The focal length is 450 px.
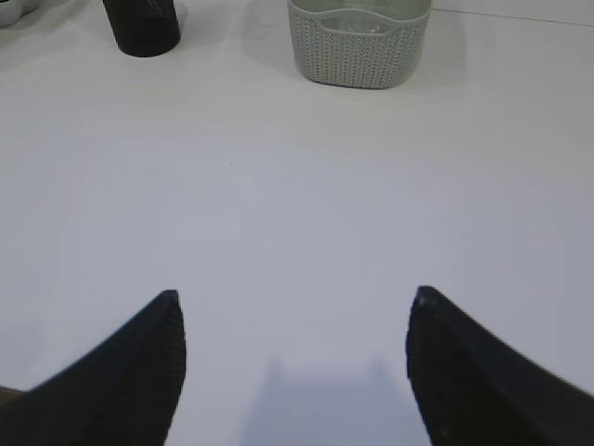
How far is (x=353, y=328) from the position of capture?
0.348 m

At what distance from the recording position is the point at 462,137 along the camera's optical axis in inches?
18.79

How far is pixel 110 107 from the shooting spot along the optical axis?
1.659 feet

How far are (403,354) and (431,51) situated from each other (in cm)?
39.1

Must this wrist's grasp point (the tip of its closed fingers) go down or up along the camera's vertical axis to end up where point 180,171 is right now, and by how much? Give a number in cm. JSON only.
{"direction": "up", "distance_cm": 5.9}

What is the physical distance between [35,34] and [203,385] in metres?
0.514

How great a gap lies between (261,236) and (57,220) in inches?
7.24

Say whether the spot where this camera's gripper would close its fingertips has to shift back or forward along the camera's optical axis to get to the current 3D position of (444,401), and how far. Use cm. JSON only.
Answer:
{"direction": "back", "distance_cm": 2.4}

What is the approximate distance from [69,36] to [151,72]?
14.1 cm

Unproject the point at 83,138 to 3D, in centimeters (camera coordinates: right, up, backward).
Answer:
(-22.2, 6.9, -47.5)

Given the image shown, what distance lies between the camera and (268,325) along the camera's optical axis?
349mm

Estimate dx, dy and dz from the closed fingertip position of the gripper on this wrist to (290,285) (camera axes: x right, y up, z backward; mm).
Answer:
(-5, -40, -250)

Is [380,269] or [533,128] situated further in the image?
[533,128]

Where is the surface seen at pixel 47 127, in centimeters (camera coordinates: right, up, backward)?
(-26.4, 8.2, -48.4)

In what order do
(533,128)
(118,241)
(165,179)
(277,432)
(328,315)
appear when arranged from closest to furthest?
(277,432)
(328,315)
(118,241)
(165,179)
(533,128)

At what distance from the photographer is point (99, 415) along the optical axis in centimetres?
7.1

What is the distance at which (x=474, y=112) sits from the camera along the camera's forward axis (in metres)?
0.499

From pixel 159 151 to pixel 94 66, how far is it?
6.88 inches

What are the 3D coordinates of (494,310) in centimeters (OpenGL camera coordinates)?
(15.2, -8.2, -35.7)

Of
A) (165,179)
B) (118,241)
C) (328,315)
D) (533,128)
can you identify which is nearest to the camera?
(328,315)

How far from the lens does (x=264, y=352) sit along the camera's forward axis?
337 mm

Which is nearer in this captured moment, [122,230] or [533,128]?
[122,230]

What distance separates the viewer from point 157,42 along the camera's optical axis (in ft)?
1.816

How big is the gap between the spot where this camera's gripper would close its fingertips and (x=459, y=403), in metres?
0.047

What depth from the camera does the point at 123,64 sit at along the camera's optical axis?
553mm

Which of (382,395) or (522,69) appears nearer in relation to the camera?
(382,395)

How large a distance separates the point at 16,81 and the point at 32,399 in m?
0.569
